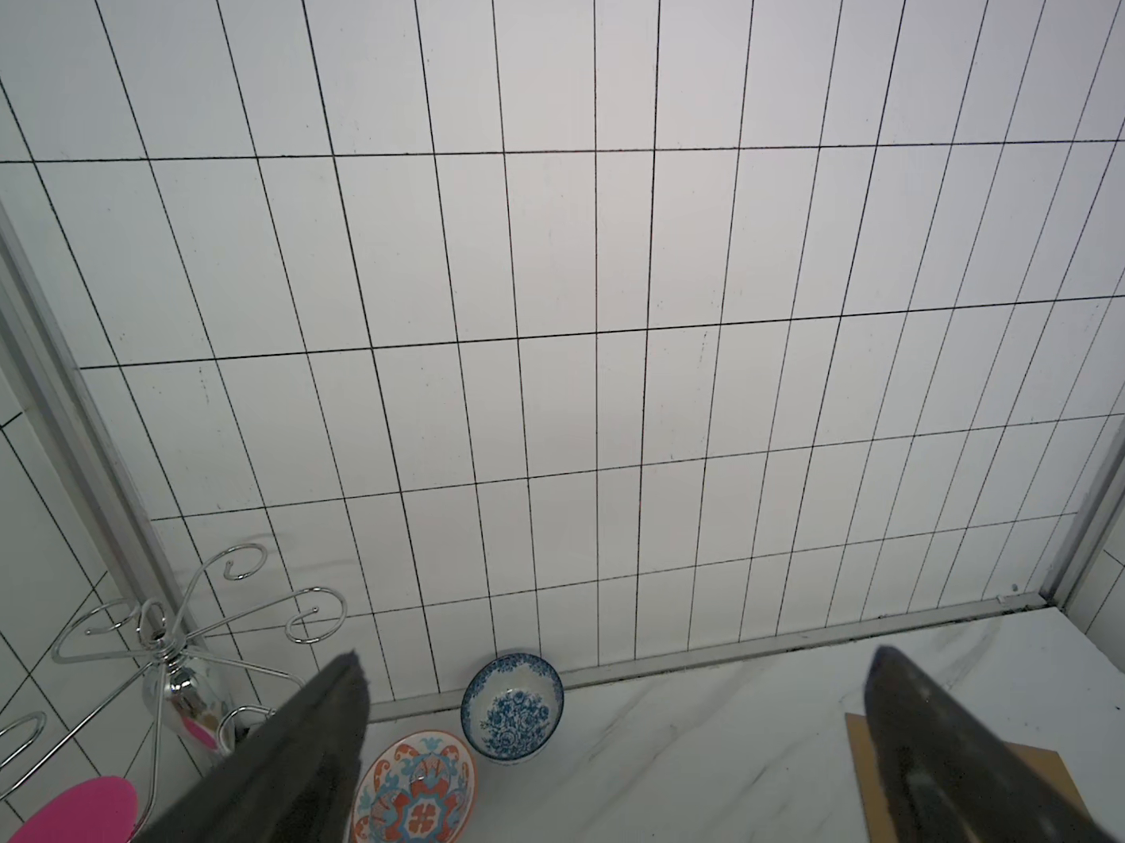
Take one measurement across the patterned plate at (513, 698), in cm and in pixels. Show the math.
Physical span ≈ 11.0 cm
Edges: (473, 680), (552, 733)
Apparent span = √((552 - 473)² + (733 - 680)²) = 95 px
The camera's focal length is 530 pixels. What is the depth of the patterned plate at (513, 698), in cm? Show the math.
Depth = focal length · physical span / apparent span = 530 · 11.0 / 95 = 61.4 cm
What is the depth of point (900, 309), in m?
0.568
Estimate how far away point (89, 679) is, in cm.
48.2
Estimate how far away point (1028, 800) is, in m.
0.062
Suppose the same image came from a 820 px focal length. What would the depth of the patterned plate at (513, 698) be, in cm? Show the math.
Depth = focal length · physical span / apparent span = 820 · 11.0 / 95 = 94.9 cm
